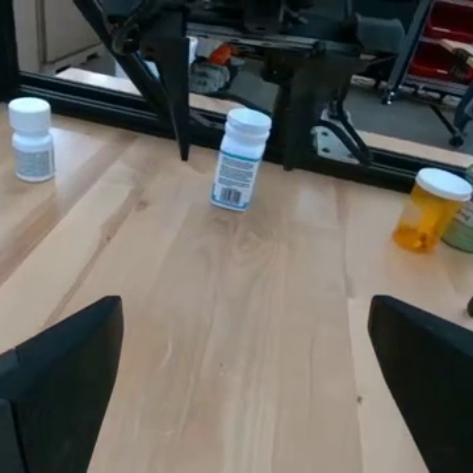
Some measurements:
Taking the white bottle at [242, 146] as reference, does the white cap at [436, 181] lie to the right or left of it in the picture? right
With the gripper camera view in mind, would the white bottle be narrower than 0.07 m? (Y/N) Y
